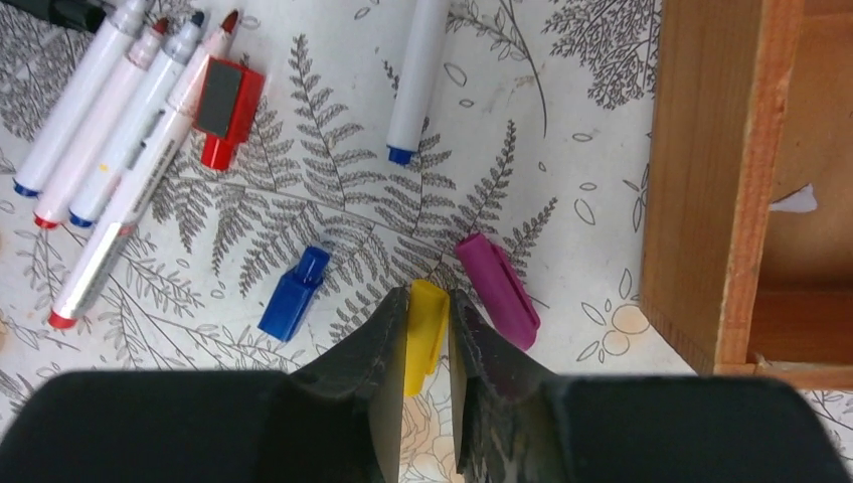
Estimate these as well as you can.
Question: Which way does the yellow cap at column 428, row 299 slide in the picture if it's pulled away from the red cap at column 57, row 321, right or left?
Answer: Right

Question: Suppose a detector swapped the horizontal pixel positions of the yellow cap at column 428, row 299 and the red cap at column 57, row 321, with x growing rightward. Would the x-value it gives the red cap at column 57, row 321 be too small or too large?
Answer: Too large

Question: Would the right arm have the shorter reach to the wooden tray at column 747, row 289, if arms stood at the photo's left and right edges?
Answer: Yes

